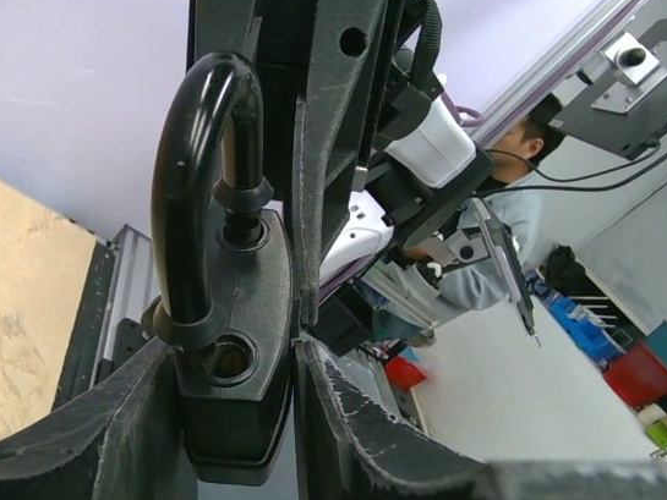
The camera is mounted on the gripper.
1. How far is the spot at x=509, y=416 from me, looking through this camera?
261 cm.
2. Which one's nearer, the spot at x=464, y=426 or the spot at x=289, y=78?
The spot at x=289, y=78.
3. Find the depth of the spot at x=487, y=131.
76 cm.
4. Does the spot at x=43, y=80 lie beyond 31 cm of the camera?
Yes.
5. Work out how far the spot at x=503, y=418 is from the camera's viewpoint.
262 cm.
6. What distance is the spot at x=645, y=258 from the camera at?
290 cm.
7. Taking depth into account, what's the distance between the spot at x=487, y=131 and the spot at x=464, y=426?
226 cm.
